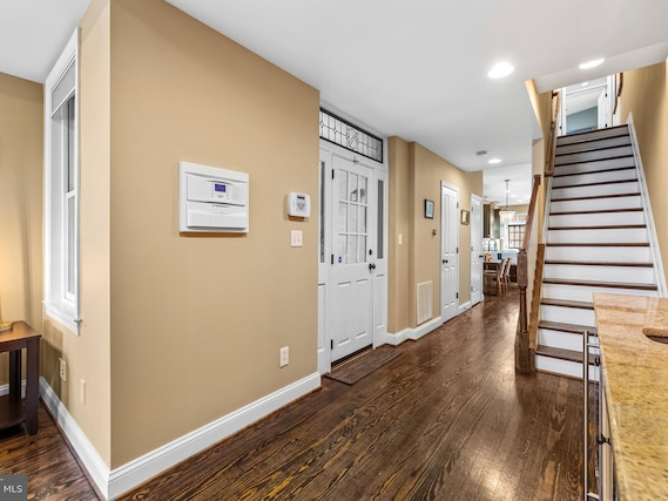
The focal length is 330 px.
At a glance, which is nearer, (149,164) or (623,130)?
(149,164)

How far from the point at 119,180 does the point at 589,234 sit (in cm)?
463

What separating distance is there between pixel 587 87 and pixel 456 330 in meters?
7.15

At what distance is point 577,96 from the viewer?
8.26 meters

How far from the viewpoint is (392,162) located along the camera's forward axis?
3.85 m

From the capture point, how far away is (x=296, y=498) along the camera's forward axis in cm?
155

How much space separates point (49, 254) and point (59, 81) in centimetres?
117

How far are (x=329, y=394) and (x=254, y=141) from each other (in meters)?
1.97

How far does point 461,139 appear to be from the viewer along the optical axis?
13.0 ft

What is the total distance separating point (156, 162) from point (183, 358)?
3.46 feet

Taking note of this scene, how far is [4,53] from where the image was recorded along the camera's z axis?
2.02 meters

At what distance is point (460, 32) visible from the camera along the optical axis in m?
1.98

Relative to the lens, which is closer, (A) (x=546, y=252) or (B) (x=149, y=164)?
(B) (x=149, y=164)

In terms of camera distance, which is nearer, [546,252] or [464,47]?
[464,47]

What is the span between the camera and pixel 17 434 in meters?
1.95

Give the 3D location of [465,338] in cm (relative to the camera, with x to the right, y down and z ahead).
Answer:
(162, 109, 415)

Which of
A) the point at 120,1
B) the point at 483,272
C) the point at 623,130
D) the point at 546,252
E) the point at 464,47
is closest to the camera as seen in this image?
the point at 120,1

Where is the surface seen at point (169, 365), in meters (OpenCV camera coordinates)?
(-0.88, 0.61, 1.73)

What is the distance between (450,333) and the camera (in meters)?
4.36

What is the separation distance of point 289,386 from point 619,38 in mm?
3120

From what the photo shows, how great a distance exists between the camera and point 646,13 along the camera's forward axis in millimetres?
1879

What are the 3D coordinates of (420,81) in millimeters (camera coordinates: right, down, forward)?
(662, -1300, 2566)

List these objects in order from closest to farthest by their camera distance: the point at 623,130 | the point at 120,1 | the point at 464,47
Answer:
the point at 120,1 < the point at 464,47 < the point at 623,130
